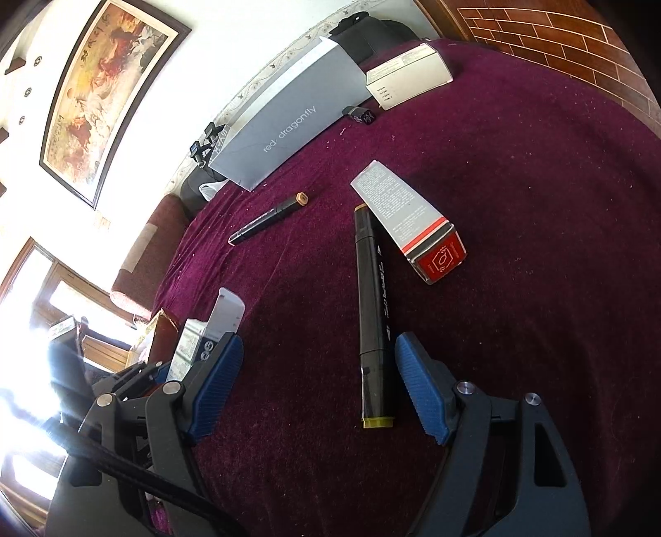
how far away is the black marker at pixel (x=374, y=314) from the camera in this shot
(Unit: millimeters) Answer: It's about 125 millimeters away.
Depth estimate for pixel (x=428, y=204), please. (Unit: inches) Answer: About 4.6 inches.
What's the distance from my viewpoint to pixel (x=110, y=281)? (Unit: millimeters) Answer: 2431 millimeters.
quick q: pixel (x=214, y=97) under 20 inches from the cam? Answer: No
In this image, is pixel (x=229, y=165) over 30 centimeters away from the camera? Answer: Yes
